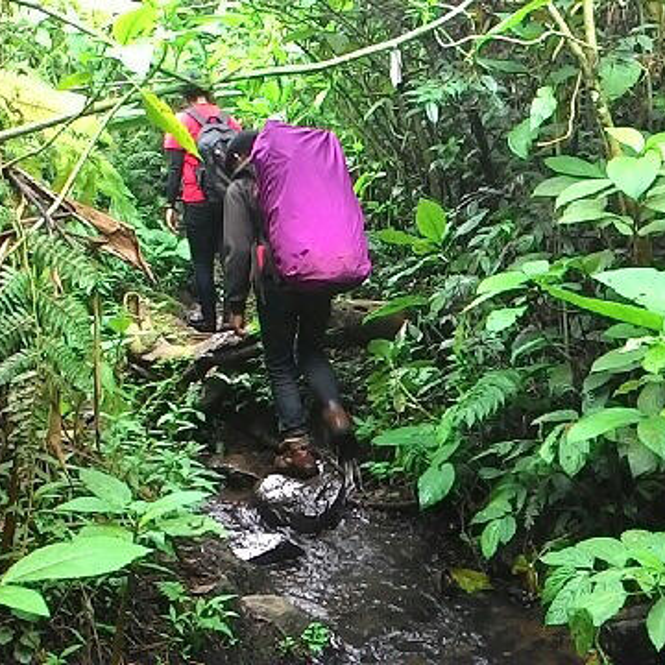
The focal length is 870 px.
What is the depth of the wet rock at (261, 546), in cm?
422.7
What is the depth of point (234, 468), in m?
5.09
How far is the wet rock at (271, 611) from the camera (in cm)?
347.0
